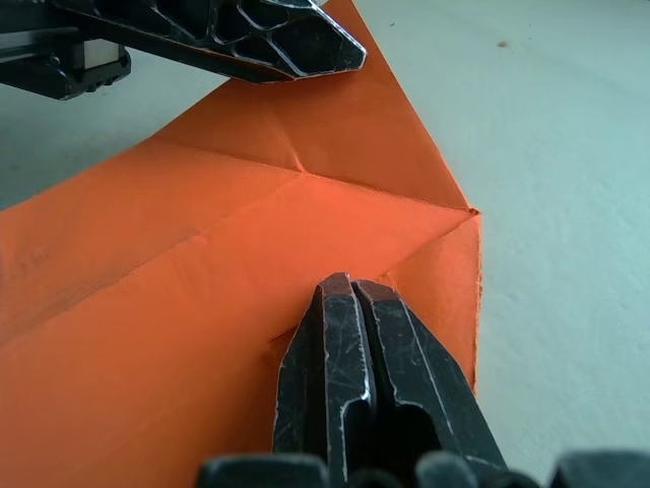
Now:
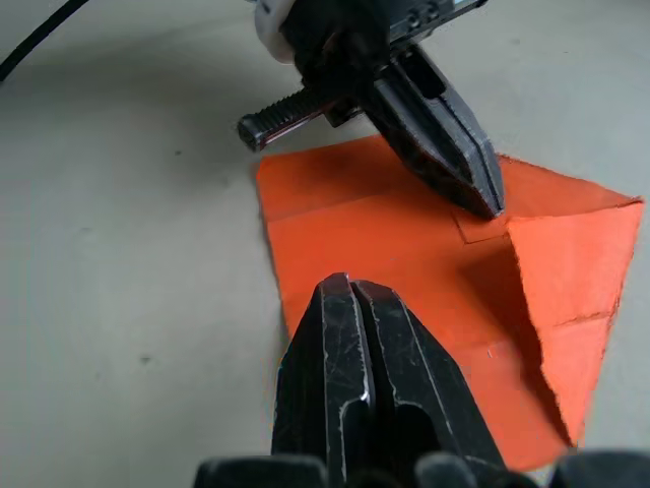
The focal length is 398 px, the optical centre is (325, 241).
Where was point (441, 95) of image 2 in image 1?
moved
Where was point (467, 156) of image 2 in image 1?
moved
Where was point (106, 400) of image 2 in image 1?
out of view
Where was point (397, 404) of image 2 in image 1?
on the gripper
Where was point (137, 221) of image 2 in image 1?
out of view
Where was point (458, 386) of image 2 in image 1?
on the gripper
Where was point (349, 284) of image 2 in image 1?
on the gripper
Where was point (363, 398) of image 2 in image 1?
on the gripper
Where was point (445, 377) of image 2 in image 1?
on the gripper
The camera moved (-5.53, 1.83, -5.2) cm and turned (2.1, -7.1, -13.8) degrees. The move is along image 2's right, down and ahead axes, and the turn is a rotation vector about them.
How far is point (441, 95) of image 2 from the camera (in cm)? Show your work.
Same point in image 1: it moved, so can't triangulate
Depth ≈ 15.3 cm
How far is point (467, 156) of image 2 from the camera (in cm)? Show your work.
Same point in image 1: it moved, so can't triangulate
Depth ≈ 15.1 cm
